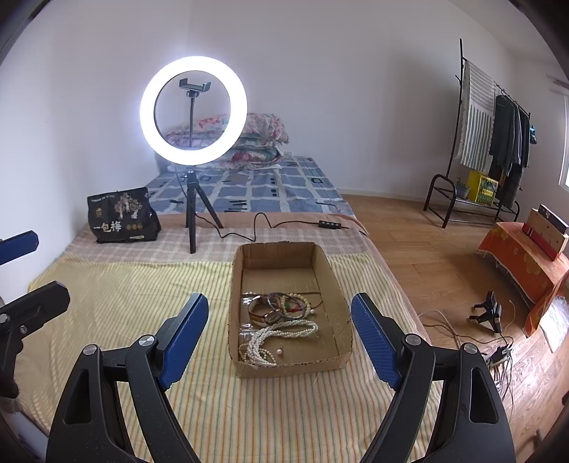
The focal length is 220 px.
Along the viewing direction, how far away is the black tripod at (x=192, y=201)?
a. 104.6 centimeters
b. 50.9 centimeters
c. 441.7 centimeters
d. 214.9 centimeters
b
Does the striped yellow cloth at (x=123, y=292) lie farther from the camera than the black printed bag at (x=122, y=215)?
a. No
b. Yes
a
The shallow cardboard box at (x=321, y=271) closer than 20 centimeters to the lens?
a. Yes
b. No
b
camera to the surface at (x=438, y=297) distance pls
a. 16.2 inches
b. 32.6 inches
b
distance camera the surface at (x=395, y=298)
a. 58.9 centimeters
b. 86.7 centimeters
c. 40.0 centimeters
c
